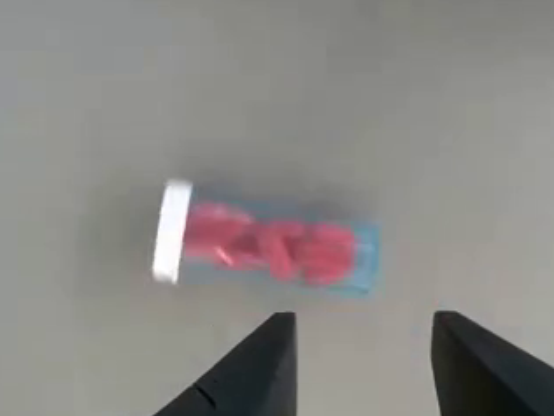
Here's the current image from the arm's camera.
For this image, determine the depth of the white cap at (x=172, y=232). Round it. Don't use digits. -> eighteen centimetres
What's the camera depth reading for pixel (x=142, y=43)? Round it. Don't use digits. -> seventeen centimetres
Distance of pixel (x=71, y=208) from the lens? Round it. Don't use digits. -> seventeen centimetres
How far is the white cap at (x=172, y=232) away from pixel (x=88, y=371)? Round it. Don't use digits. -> five centimetres
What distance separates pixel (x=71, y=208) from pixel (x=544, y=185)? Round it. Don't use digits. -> fifteen centimetres
